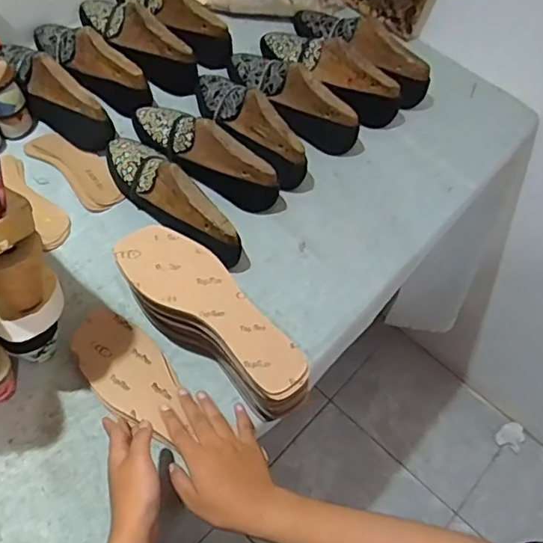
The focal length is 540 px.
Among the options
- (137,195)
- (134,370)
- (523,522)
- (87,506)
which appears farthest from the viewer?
(523,522)

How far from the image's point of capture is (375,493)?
4.498 ft

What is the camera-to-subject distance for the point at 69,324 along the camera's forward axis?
0.636 metres

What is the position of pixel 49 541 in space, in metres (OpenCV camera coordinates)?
(-0.225, 0.273, 0.505)

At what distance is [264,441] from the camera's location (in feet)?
4.400

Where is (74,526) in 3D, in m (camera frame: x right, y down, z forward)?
(-0.200, 0.260, 0.511)

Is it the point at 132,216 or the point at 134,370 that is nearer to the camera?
the point at 134,370

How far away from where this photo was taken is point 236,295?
0.573 metres

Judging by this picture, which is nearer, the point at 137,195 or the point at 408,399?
the point at 137,195

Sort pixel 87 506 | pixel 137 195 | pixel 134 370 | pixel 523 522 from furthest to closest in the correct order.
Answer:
pixel 523 522, pixel 137 195, pixel 134 370, pixel 87 506

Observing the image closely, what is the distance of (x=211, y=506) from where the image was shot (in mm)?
486

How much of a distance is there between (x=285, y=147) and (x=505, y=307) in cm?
73.9

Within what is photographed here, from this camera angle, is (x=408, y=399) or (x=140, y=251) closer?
(x=140, y=251)

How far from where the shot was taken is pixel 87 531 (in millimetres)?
511

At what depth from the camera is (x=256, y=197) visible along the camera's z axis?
0.770 metres

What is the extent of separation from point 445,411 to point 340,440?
287 mm

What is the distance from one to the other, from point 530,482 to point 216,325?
1178 millimetres

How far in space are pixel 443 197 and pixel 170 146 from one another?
40.6 centimetres

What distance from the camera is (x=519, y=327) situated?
1.225 m

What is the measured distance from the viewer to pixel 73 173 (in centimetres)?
74.6

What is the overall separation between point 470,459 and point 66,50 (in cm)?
129.2

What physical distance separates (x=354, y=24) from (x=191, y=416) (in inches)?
26.53

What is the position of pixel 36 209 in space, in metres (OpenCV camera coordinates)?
(-0.315, -0.083, 0.691)
